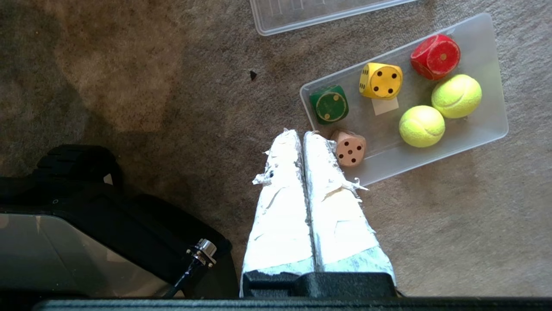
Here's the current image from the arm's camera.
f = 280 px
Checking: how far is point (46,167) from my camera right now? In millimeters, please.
The camera is 406 mm from point (46,167).
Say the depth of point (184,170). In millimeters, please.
About 527 mm.
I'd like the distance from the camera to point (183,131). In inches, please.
I'd estimate 19.8 in.
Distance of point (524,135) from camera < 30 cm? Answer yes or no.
No
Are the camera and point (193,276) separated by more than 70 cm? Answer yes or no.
No
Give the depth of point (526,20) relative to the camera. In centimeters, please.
I'd say 41.5 cm.
